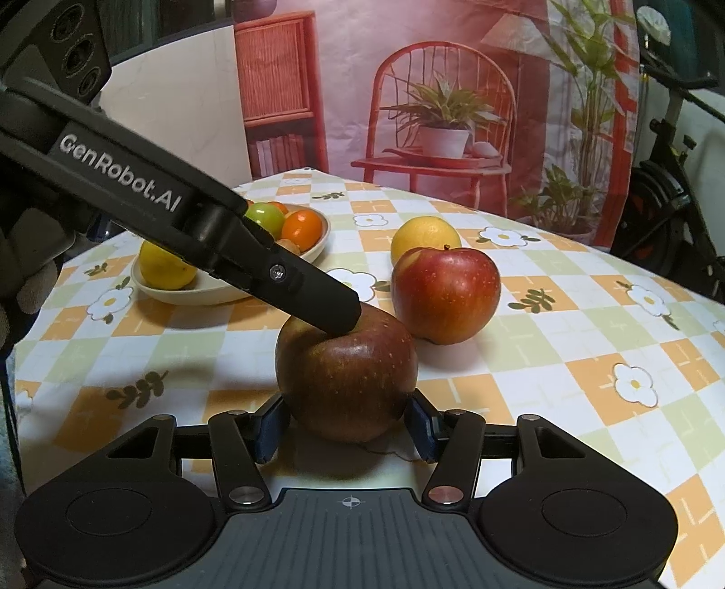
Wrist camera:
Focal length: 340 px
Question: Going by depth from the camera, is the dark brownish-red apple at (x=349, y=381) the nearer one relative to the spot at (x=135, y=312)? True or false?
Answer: True.

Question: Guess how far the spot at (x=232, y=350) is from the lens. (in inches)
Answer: 8.4 inches.

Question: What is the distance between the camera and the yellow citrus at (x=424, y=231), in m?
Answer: 0.231 metres.

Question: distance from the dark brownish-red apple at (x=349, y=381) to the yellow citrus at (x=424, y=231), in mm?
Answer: 157 millimetres.

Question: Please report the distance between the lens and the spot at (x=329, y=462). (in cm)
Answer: 14.7 centimetres.

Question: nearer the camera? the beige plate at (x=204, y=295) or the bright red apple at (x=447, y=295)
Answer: The bright red apple.

